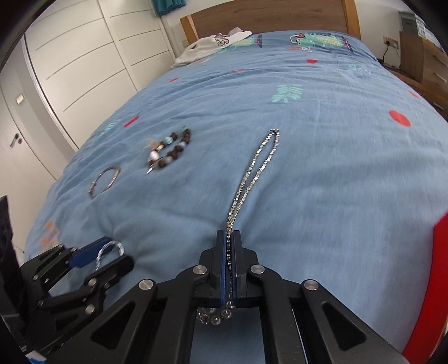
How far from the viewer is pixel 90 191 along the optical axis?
0.729 ft

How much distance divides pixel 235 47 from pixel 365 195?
3.789 feet

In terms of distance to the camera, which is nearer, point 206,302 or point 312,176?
point 206,302

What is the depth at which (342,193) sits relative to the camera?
112mm

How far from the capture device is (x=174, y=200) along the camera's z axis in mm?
151

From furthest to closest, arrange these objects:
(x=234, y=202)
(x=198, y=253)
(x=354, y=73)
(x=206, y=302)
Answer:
(x=354, y=73)
(x=234, y=202)
(x=198, y=253)
(x=206, y=302)

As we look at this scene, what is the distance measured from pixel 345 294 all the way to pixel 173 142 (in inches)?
9.43

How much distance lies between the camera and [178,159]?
0.608 feet

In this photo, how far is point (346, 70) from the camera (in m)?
0.307

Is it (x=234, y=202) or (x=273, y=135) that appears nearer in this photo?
(x=234, y=202)

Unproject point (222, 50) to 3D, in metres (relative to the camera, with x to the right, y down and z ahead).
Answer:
(-0.035, -0.917, 0.846)

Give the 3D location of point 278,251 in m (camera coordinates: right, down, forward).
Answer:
(0.032, 0.038, 0.100)

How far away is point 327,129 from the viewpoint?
161mm

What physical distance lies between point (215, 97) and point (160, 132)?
0.124 metres

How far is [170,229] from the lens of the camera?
5.17 inches

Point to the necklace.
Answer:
(253, 168)

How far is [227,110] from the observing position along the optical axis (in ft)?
0.766

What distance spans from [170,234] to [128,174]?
0.127 meters
